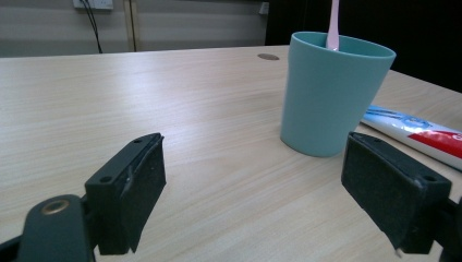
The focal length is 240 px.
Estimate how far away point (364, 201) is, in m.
0.087
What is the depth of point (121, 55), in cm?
42.7
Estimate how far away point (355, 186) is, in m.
0.092
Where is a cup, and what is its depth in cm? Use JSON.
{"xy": [333, 93], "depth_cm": 18.9}
